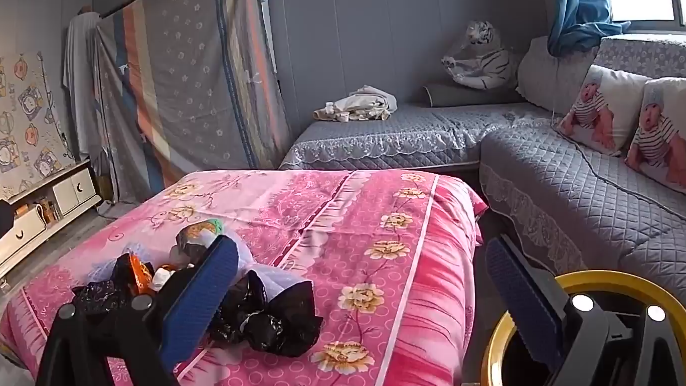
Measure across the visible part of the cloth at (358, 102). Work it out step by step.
Actual span ~ 44.6 cm
Edges: (326, 104), (396, 101)
Apparent span = sqrt((396 - 326)**2 + (104 - 101)**2) = 70 px
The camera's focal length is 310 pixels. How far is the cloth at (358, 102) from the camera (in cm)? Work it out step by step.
Distance from the camera = focal length * actual span / apparent span = 310 * 44.6 / 70 = 197.5 cm
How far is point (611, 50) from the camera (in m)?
1.11
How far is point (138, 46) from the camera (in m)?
1.74
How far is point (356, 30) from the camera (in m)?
2.20
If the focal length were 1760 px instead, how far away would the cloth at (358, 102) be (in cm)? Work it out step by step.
Distance from the camera = focal length * actual span / apparent span = 1760 * 44.6 / 70 = 1121.4 cm
